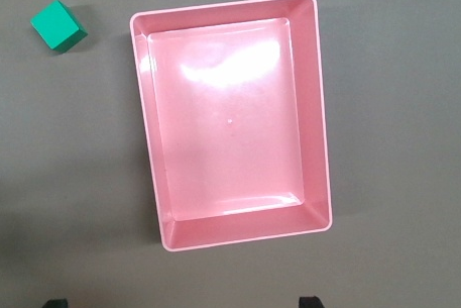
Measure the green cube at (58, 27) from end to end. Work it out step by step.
Physical size ≈ 5.3 cm
Opposite edges: (44, 38), (74, 15)
Size in the image = √((74 − 44)² + (38 − 15)²) = 38 px
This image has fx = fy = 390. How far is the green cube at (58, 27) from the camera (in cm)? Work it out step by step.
Distance from the camera = focal length × physical size / size in the image = 390 × 5.3 / 38 = 54.4 cm
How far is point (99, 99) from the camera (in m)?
0.602
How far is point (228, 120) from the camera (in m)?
0.616
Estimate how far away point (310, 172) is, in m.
0.603
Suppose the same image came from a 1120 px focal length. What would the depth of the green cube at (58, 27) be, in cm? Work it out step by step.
Distance from the camera = focal length × physical size / size in the image = 1120 × 5.3 / 38 = 156.2 cm
